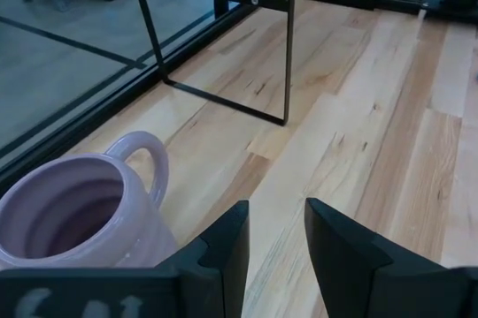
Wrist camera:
Is the lilac mug @ (75,219) to the gripper's left or to its right? Reply in plain English.
Answer: The lilac mug @ (75,219)? left.
whats the distance gripper tips -> the handle @ (136,140)
Reply in plain English.
Answer: Around 0.152 metres, I'd say.
How much does the wrist need to advance for the fingertips to be even with the lilac mug @ (75,219)? Reply in plain English.
Answer: It's 0.089 metres.
I'd like to know the vertical offset, gripper frame, from my fingers' line to the lilac mug @ (75,219). Reply in plain English.
Answer: It's 0.058 metres down.
